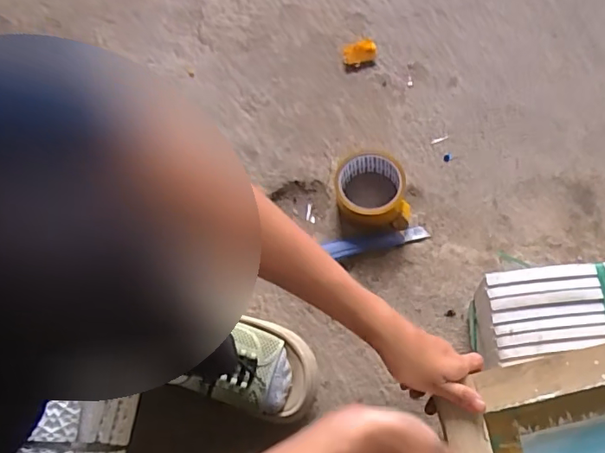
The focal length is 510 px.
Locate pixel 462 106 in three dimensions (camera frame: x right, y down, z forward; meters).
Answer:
(0.232, -0.172, 0.711)

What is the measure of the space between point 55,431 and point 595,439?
0.515 m

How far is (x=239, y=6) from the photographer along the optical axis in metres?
0.836

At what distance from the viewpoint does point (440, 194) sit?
679 millimetres

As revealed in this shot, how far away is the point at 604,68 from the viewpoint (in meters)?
0.675

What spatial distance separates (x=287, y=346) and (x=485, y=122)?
0.412 meters

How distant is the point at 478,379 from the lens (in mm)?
426

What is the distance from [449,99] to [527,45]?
139mm

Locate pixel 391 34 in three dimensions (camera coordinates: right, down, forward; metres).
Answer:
(0.141, -0.293, 0.783)

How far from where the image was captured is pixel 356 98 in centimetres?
74.5

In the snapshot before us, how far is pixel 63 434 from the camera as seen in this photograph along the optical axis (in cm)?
53.1

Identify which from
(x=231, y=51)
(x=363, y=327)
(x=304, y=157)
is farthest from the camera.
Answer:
(x=231, y=51)

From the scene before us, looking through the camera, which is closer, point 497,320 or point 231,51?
point 497,320

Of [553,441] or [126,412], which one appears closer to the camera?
[553,441]

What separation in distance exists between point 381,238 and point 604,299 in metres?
0.286

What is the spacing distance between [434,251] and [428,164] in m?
0.127

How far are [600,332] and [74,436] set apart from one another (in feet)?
1.736

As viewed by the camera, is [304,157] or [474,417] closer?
[474,417]

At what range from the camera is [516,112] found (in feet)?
2.267

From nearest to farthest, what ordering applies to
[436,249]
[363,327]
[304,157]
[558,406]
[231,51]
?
1. [363,327]
2. [558,406]
3. [436,249]
4. [304,157]
5. [231,51]

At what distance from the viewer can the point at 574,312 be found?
0.465m

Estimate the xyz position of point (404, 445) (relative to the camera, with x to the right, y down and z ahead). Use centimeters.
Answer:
(7.6, 16.2, 35.7)

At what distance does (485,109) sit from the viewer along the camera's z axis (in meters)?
0.703
